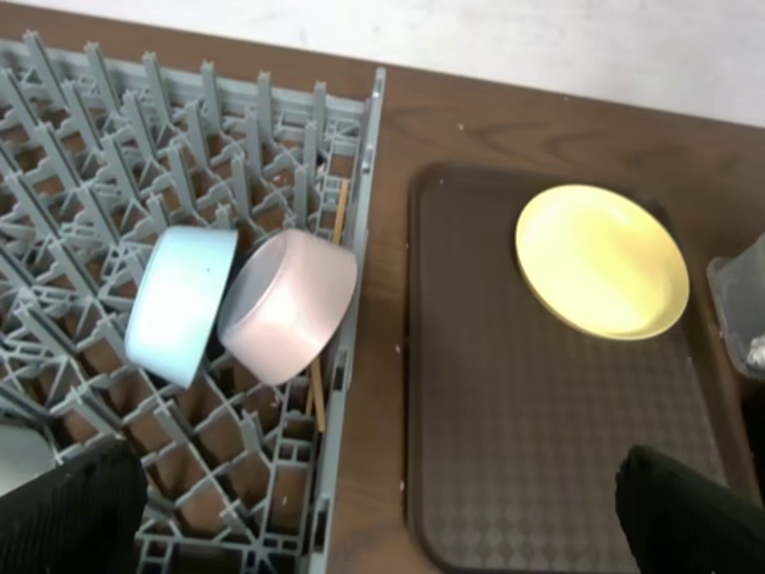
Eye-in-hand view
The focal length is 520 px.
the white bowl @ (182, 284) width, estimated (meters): 0.050
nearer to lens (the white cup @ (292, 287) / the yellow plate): white cup
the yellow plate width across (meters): 0.184
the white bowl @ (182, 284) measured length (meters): 0.100
